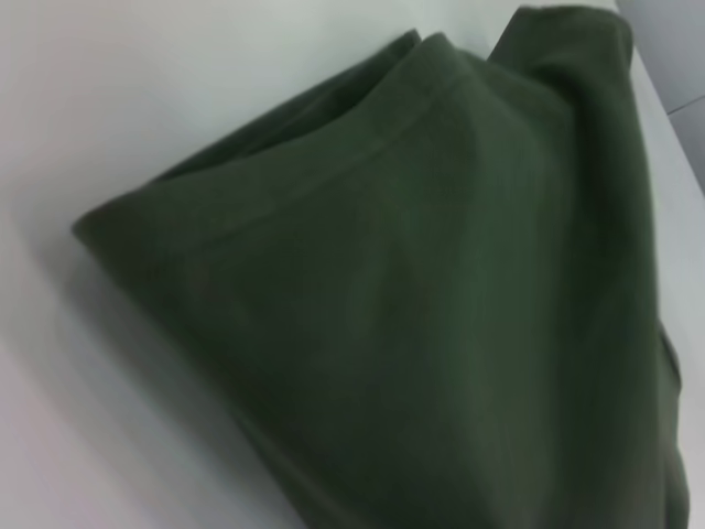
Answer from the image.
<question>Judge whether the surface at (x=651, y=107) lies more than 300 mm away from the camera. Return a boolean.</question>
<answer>true</answer>
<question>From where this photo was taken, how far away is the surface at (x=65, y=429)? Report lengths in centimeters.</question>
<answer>16.7</answer>
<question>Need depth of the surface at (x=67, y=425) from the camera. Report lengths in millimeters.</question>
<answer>167</answer>
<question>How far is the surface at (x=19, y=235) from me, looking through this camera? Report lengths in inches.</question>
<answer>6.9</answer>
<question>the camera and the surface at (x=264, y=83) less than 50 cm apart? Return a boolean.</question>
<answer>true</answer>
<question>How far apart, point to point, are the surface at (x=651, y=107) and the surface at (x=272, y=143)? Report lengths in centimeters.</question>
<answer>45.6</answer>
